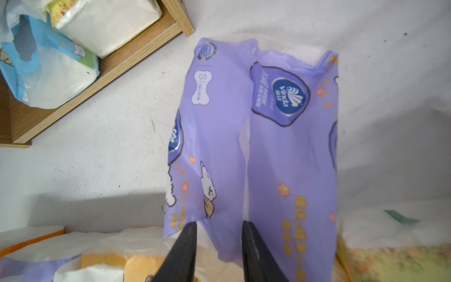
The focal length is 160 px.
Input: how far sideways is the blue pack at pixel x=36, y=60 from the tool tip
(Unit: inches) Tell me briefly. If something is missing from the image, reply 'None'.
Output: Something like 6.8 inches left.
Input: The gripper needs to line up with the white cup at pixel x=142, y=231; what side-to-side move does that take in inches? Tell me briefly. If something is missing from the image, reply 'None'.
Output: None
